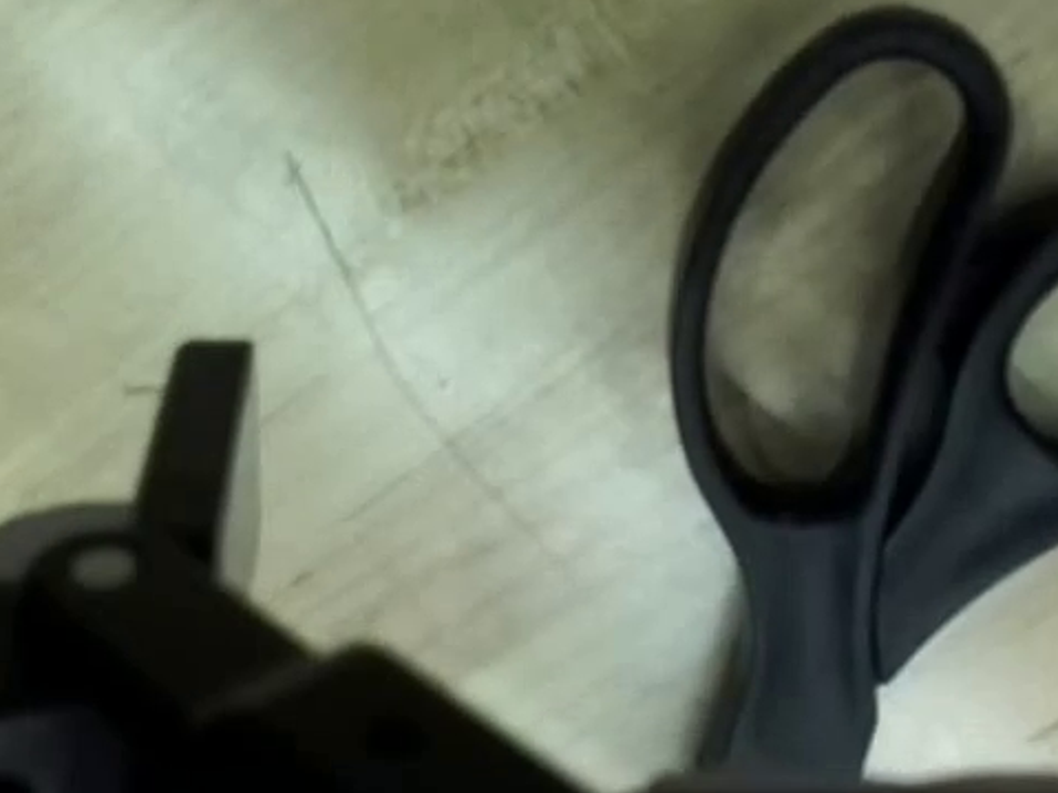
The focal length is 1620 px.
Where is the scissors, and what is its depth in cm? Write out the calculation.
Pixel: (813, 630)
Opposite edges: (709, 169), (1037, 557)
Span in pixels = sqrt((1037 - 709)**2 + (557 - 169)**2) = 508 px
Real span ~ 6.3 cm
Depth = focal length * real span / span in pixels = 1620 * 6.3 / 508 = 20.1 cm
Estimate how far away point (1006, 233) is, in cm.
18.9
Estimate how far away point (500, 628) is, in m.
0.22
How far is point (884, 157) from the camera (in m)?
0.19
